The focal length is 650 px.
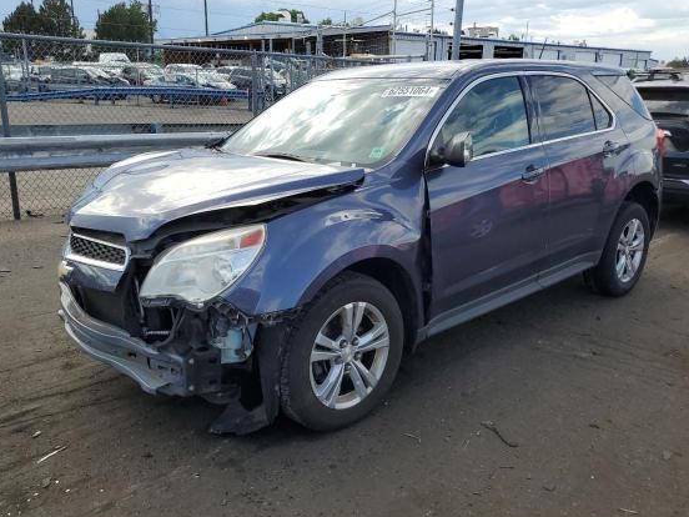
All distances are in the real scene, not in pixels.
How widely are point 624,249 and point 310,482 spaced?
3734 millimetres

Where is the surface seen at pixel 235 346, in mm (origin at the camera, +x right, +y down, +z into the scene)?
(-495, 399, 2968)

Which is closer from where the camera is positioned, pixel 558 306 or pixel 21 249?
pixel 558 306

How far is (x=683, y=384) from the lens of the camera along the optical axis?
159 inches

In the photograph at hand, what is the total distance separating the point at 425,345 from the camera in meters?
4.54

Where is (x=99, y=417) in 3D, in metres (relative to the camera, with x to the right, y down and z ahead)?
(-1.31, 0.85, 3.51)

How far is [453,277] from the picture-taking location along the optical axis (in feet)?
12.7

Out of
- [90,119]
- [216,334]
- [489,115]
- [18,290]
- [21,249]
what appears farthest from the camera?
[90,119]

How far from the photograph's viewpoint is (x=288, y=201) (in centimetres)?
319

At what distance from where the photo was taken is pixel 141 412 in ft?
11.7

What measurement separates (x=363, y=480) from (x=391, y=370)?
72 cm

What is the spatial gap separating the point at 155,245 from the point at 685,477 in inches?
107

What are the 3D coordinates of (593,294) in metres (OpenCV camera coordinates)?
(2.16, 0.31, 5.66)

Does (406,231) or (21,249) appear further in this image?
(21,249)

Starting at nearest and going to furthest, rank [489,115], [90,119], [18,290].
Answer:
[489,115] < [18,290] < [90,119]

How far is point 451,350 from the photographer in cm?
447

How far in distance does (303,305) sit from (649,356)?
2685mm

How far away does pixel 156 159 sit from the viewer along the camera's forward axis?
13.6 ft

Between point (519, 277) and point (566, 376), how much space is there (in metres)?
0.73

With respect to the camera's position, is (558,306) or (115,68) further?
(115,68)

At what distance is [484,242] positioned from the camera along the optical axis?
3998 millimetres

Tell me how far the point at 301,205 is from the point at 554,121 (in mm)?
2388

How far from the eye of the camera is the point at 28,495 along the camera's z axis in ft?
9.43
